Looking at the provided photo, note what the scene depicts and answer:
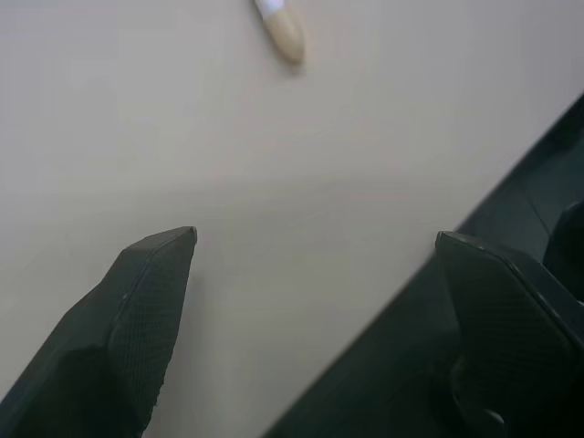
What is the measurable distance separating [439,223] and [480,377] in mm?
49

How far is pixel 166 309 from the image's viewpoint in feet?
0.258

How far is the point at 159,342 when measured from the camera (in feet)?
0.247

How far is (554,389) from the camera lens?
0.192 feet

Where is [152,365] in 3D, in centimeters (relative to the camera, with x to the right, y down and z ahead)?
(-2.8, 3.0, 7.3)

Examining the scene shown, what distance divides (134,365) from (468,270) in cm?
7.4

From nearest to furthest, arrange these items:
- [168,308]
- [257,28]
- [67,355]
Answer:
[67,355], [168,308], [257,28]

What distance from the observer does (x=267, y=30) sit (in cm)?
12.8

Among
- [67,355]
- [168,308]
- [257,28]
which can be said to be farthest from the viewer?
[257,28]

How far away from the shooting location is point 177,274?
0.279ft

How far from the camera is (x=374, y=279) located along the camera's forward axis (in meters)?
0.106

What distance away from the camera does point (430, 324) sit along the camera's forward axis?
3.90 inches

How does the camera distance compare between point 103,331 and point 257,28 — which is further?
point 257,28

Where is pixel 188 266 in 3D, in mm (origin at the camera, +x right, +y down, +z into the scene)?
(-26, 12, 90)

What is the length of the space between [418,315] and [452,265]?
0.69 inches

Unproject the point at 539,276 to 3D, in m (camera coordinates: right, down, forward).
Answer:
(0.046, 0.011, 0.066)

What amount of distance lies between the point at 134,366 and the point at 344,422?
0.206 feet

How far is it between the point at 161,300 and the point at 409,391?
0.224 ft

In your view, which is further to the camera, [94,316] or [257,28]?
[257,28]

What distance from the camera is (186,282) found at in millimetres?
90

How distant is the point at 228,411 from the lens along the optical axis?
8.8cm
